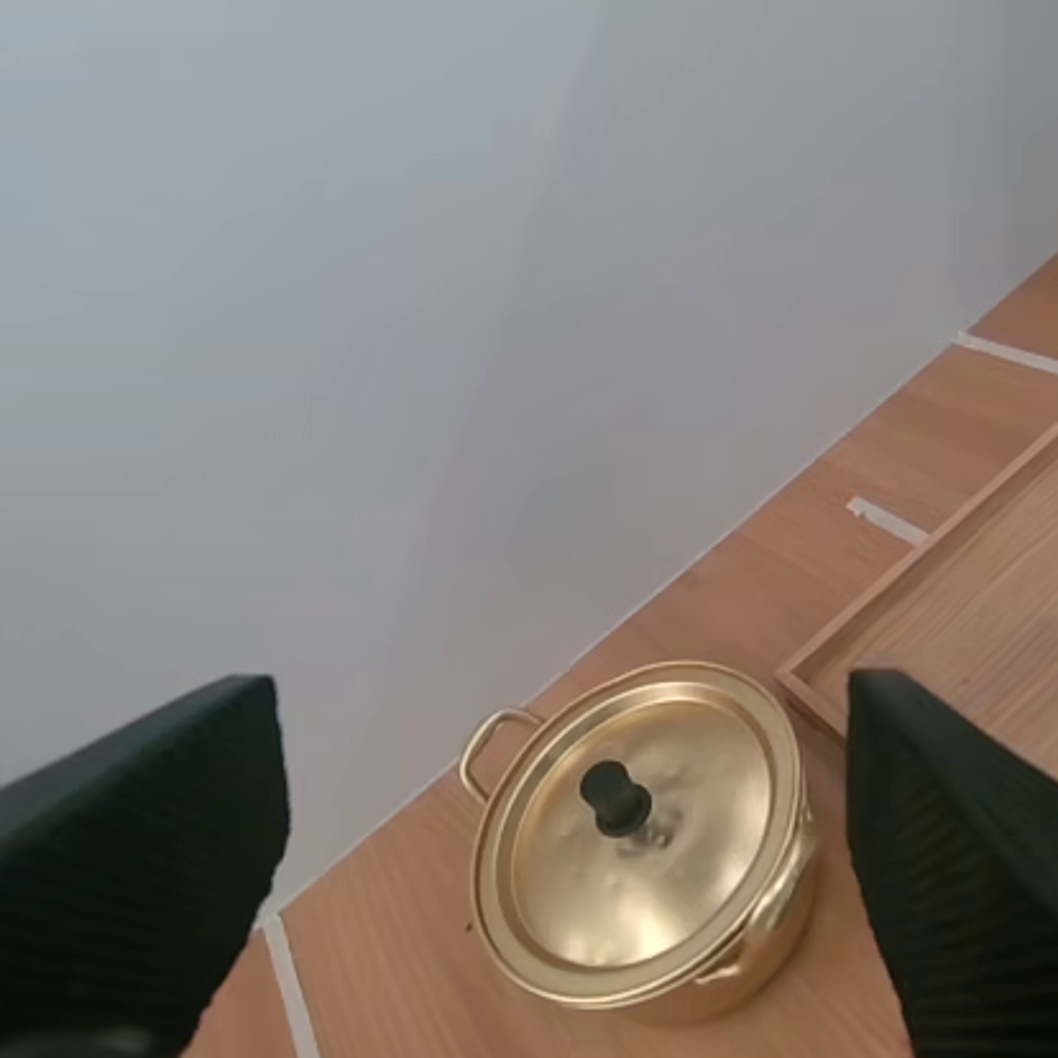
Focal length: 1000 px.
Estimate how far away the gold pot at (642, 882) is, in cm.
46.5
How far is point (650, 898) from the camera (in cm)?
41.8
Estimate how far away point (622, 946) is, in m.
0.411
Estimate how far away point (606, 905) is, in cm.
42.5
